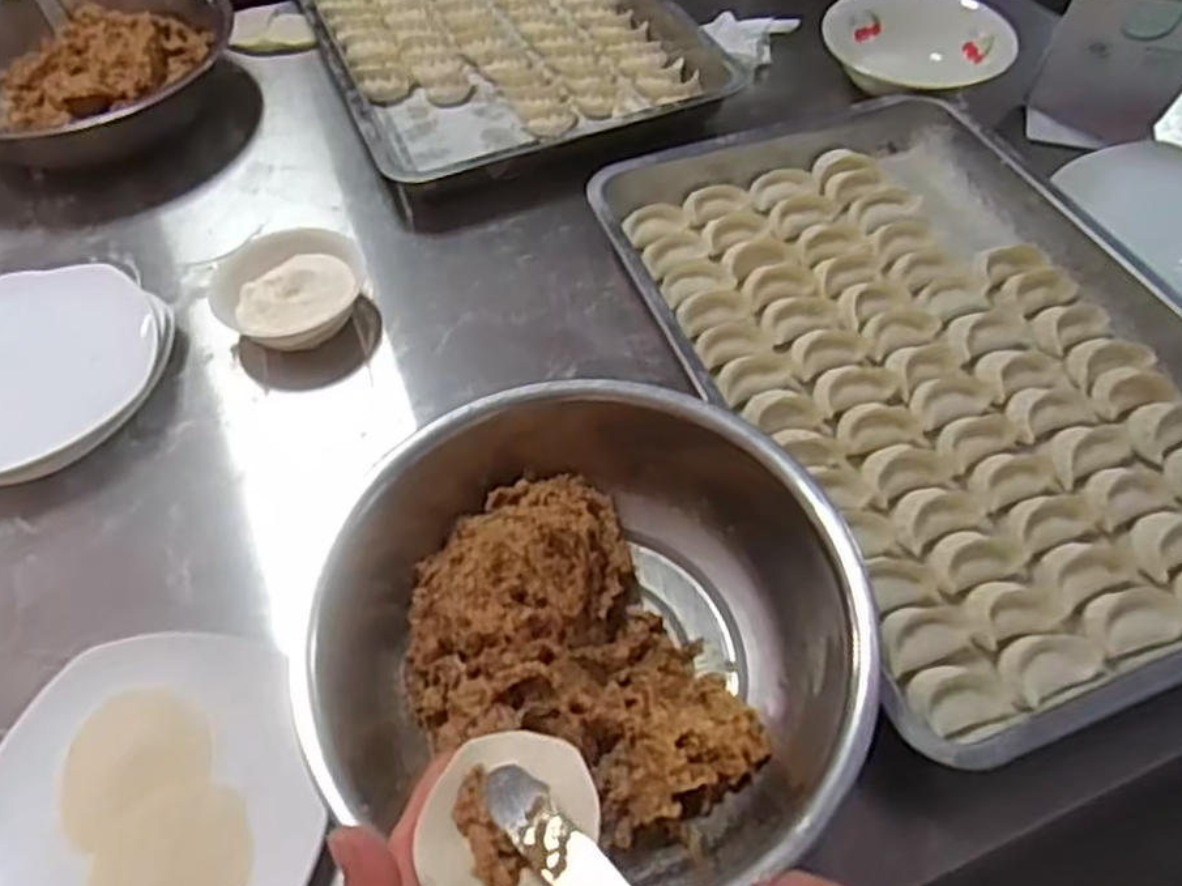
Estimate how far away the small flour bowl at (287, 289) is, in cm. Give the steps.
Opposite edges: (209, 286), (364, 286)
True span ≈ 11.7 cm
Span in the image = 364 - 209 = 155 px
Focal length ≈ 920 px
Distance = focal length × true span / span in the image = 920 × 11.7 / 155 = 69.4 cm
